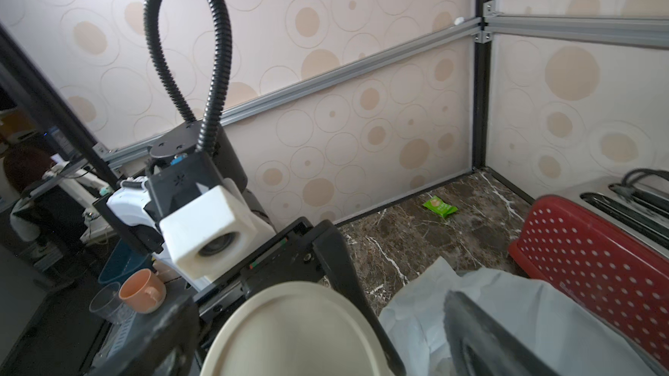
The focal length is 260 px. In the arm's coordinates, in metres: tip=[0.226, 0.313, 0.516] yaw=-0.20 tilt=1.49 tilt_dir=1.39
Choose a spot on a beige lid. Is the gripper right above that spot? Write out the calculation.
Beige lid: at (297, 340)
Spot straight below the gripper: (341, 349)
Gap right in the picture ≈ -0.018 m
Gap up in the picture ≈ 0.003 m
Picture right, in the arm's axes = (cos(yaw), sin(yaw)) = (cos(-0.20), sin(-0.20)) = (0.980, -0.199)
Picture up, in the arm's axes = (-sin(yaw), cos(yaw)) = (0.199, 0.980)
Move = gap right × picture right + gap up × picture up = -0.018 × (0.980, -0.199) + 0.003 × (0.199, 0.980) = (-0.017, 0.007) m
Target = tip + move = (0.226, 0.313) + (-0.017, 0.007) = (0.209, 0.320) m
Distance to move = √((-0.017)² + 0.007²) = 0.018 m
Lined up (within 0.02 m)? 0.018 < 0.02, so yes
